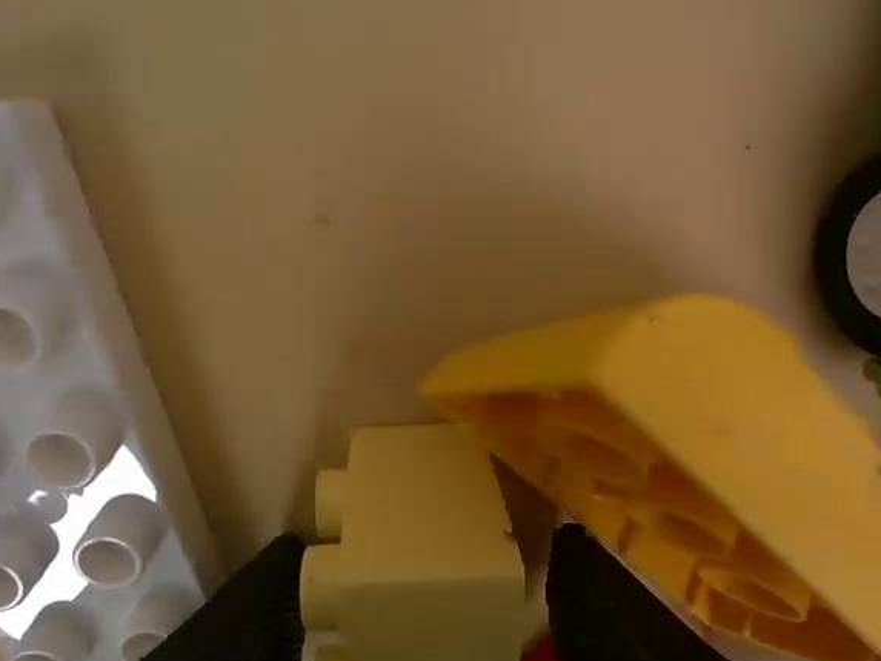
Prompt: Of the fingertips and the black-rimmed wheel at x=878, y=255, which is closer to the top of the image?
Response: The black-rimmed wheel at x=878, y=255 is closer to the top edge than the fingertips.

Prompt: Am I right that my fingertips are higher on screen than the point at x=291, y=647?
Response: Yes.

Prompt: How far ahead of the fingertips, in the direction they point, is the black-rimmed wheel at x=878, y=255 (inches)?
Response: About 0.3 in along the axis.

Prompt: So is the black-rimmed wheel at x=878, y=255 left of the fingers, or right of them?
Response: The answer is right.

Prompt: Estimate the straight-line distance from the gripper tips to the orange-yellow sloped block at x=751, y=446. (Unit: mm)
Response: I'd put it at 52 mm.

